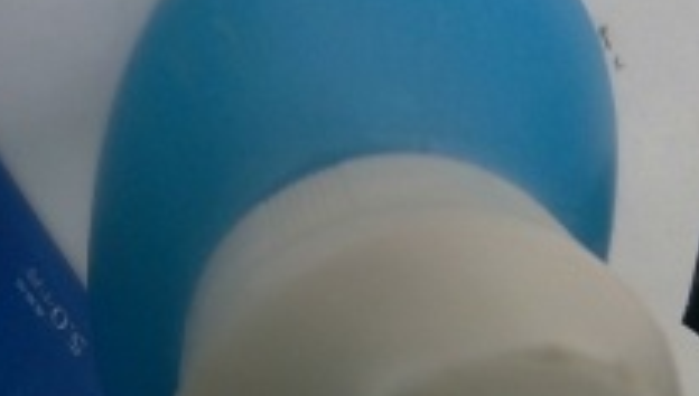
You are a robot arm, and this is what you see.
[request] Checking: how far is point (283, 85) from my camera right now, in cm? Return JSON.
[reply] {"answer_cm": 5.9}
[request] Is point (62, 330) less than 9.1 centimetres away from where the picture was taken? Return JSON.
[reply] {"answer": false}
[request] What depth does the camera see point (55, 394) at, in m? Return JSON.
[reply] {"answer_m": 0.196}
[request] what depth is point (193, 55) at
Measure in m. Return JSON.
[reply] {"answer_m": 0.062}
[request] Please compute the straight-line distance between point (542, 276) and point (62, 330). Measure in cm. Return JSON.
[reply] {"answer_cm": 19.8}
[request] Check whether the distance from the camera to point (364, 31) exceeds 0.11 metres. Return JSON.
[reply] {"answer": false}
